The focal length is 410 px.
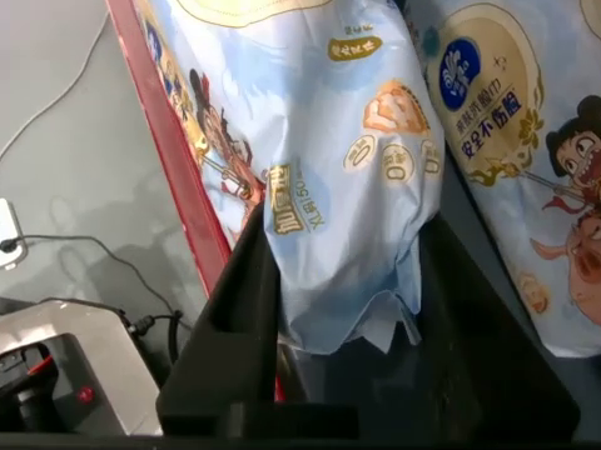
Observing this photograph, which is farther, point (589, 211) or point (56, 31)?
point (56, 31)

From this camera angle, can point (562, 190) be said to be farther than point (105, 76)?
No

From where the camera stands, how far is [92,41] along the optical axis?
4.317 feet

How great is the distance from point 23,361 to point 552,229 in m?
0.964

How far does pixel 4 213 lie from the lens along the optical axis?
113.7 centimetres

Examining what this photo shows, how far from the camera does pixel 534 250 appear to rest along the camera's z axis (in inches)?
6.77

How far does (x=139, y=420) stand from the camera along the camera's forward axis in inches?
31.47

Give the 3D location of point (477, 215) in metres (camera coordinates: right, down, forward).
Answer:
(0.093, -0.005, 0.212)

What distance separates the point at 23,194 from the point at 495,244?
1.321 m

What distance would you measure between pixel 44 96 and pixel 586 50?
1.470m

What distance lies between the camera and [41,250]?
114.0 centimetres

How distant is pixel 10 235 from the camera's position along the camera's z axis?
1121 mm

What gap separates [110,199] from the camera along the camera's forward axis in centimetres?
119.6

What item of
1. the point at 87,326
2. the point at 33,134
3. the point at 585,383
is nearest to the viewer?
the point at 585,383

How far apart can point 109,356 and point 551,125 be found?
885mm

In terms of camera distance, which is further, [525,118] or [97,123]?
[97,123]

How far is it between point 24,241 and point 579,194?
132.0 centimetres

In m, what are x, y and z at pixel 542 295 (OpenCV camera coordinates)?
(0.106, 0.031, 0.176)

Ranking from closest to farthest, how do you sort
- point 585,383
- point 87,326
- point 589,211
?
point 589,211 → point 585,383 → point 87,326

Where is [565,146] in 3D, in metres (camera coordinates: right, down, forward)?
(0.093, -0.028, 0.141)

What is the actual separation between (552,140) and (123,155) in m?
1.265

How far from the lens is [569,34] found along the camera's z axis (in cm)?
12.8

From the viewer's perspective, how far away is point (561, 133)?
0.462 ft
